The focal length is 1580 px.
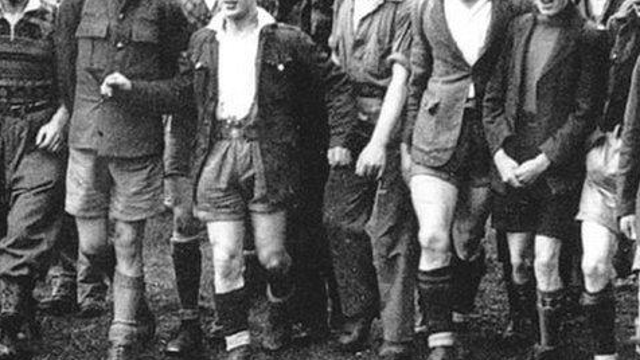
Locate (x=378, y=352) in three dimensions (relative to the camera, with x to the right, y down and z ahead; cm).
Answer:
(31, 91, 836)

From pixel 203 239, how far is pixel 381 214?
2718mm

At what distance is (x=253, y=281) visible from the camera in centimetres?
931

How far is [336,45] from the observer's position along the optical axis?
8326 millimetres

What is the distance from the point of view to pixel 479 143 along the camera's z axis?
777 centimetres

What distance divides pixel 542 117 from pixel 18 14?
2.74m

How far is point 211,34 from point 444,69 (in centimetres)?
119

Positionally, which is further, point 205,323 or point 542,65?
point 205,323

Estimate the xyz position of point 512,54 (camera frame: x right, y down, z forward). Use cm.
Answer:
(93, -61, 758)

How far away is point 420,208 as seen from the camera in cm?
779

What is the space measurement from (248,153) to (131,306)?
3.26 ft

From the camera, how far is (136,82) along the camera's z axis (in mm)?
7903

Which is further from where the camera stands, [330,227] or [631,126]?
[330,227]

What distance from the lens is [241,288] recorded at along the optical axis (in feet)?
26.3

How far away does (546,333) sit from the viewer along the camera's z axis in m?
7.60

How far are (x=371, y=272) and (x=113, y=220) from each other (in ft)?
4.49

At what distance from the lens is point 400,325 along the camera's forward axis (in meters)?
8.19

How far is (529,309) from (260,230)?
1448 mm

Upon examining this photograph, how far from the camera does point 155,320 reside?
29.3 feet

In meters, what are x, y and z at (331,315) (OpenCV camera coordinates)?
(0.07, 0.76, 8.99)

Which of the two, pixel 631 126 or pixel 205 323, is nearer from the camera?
pixel 631 126
